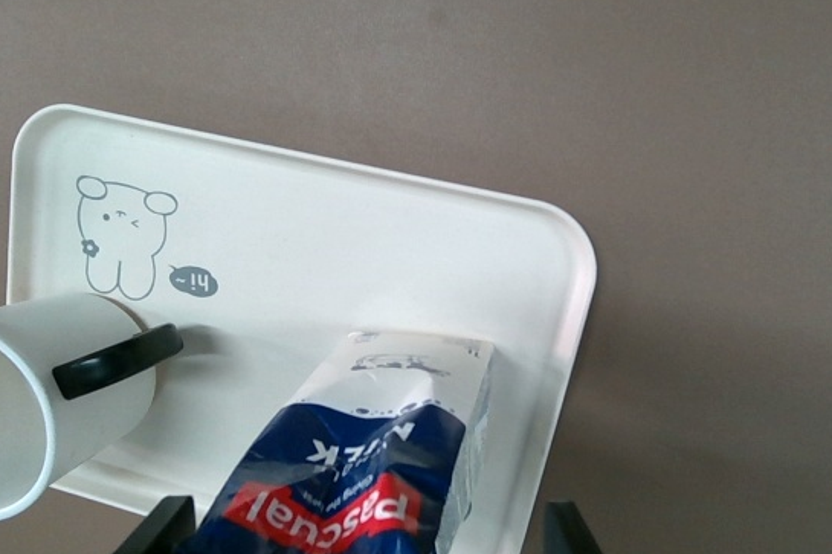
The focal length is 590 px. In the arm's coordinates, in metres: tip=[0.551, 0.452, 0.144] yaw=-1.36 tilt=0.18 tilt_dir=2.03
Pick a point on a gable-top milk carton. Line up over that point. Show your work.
Gable-top milk carton: pixel (364, 502)
Going straight down, the gripper lands at: (375, 514)
Gap right in the image ~ 0.002 m
Gap up in the image ~ 0.013 m
Image right, in the arm's axes = (cos(yaw), sin(yaw)) = (cos(-1.36), sin(-1.36)) = (0.209, -0.978)
Image up, in the arm's axes = (-sin(yaw), cos(yaw)) = (0.978, 0.209)
Move = gap right * image right + gap up * image up = 0.002 * (0.209, -0.978) + 0.013 * (0.978, 0.209) = (0.013, 0.001) m
Goal = tip + move = (0.551, 0.452) + (0.013, 0.001) = (0.564, 0.453) m
Length of the move = sqrt(0.013**2 + 0.001**2) = 0.013 m
Lined up before the move (within 0.02 m)? 0.013 < 0.02, so yes
